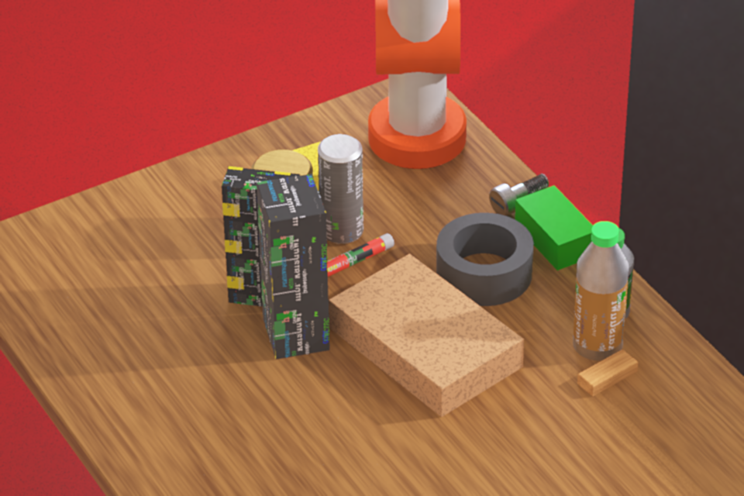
(1) Let me know the depth of the can at [341, 187]. In feet, please. Tell me briefly.
Solution: That's 10.2 ft.
(2) How do the marker at [359, 253] and point [704, 244] compare, which is closer to the camera? Tell me briefly.
Solution: The marker at [359, 253] is in front.
(3) For this image, is the camera closer to the box at [425, 334] or not, when compared with point [96, 170]? Write 1 for yes and 0 for no.
Solution: 1
(4) Judging from the image, how far is the marker at [359, 253] from the can at [341, 187] (feet)? Tell me briefly.
Solution: The distance is about 0.3 ft.
(5) Tell me how far into the scene point [598, 287] sits, measured from the camera. In feet, please. Tell me briefly.
Solution: 9.6 ft.
(6) Tell me if point [736, 465] is nearer to the camera than 7.3 ft. Write 1 for yes and 0 for no.
Solution: 0
